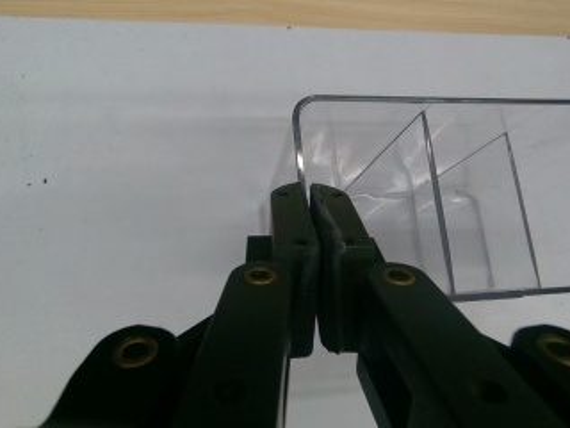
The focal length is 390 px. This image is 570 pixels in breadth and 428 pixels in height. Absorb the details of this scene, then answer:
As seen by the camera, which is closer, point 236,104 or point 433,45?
point 236,104

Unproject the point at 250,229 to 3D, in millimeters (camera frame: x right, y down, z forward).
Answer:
(-19, 8, 210)

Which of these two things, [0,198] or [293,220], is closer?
[293,220]

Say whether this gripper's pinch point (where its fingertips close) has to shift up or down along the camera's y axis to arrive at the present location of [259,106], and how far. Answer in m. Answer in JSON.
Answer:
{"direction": "up", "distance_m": 0.066}

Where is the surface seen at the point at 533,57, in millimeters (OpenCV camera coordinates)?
(172, -108, 268)

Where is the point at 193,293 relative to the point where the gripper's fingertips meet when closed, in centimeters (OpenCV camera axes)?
(-5.5, 3.8, 8.5)

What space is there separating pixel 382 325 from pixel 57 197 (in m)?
0.190

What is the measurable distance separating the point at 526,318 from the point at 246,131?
190mm

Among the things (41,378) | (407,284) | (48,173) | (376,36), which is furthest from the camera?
(376,36)

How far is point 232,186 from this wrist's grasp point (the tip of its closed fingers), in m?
0.111

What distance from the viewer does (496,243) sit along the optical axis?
227mm

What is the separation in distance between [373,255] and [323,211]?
24mm

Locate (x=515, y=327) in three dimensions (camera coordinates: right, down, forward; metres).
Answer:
(0.128, 0.063, 0.215)

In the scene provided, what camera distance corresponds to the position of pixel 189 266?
0.200 metres

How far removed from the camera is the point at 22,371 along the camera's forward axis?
176mm

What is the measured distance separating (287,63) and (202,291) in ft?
0.485

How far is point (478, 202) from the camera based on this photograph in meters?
0.233

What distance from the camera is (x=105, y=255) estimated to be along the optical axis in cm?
19.5

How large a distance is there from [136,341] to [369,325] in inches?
1.75

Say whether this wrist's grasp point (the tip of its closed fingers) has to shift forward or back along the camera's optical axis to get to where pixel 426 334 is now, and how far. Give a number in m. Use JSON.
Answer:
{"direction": "back", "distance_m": 0.050}

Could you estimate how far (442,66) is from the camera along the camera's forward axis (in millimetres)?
257

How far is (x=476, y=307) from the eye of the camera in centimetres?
21.4

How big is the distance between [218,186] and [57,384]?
122 millimetres

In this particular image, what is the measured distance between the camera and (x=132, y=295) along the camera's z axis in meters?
0.192

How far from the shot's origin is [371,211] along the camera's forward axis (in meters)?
0.230

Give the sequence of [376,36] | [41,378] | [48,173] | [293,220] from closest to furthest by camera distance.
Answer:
[293,220] → [41,378] → [48,173] → [376,36]
